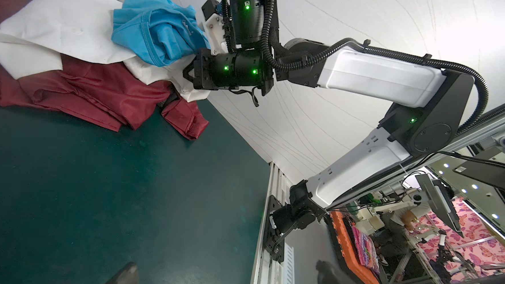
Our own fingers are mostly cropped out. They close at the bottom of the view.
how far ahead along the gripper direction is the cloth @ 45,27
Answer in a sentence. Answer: It's 12.3 inches.
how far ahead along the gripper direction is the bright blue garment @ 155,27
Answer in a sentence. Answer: It's 13.8 inches.
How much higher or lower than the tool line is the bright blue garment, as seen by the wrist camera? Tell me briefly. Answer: A correction of 5.6 inches up.
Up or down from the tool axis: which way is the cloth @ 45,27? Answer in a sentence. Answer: Move up.
